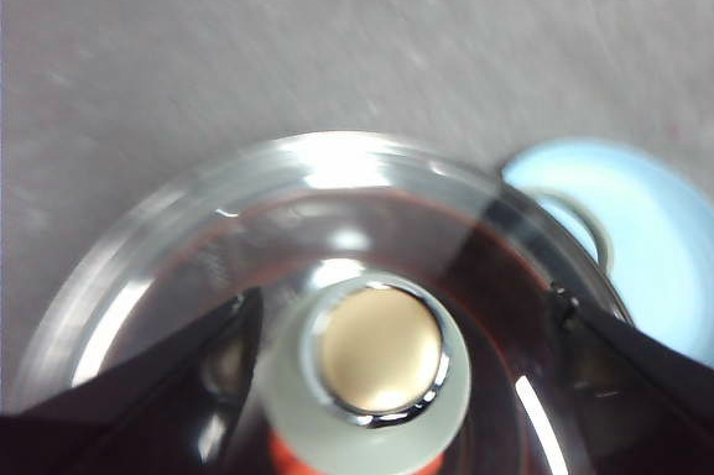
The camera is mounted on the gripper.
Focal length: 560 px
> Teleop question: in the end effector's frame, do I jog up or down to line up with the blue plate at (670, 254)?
down
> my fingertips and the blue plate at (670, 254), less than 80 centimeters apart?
yes
